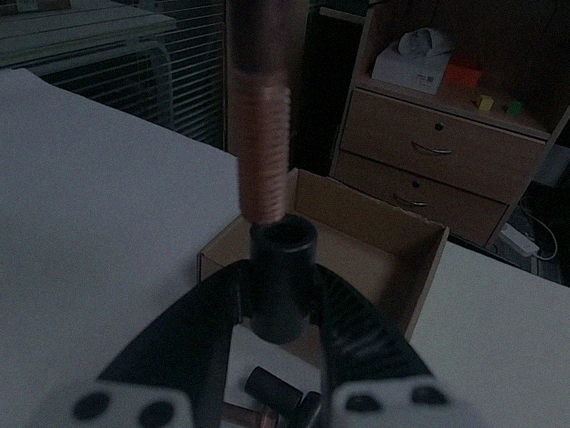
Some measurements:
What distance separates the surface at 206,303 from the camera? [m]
~0.109 m
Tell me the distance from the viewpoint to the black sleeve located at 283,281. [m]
~0.118 m
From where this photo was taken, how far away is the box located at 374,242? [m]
~0.396 m
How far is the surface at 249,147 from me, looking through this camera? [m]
~0.075 m
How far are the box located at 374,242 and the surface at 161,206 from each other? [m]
~0.215 m
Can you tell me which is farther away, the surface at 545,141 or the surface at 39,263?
the surface at 545,141
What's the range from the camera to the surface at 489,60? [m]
~1.264 m
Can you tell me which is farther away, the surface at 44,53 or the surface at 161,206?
the surface at 44,53
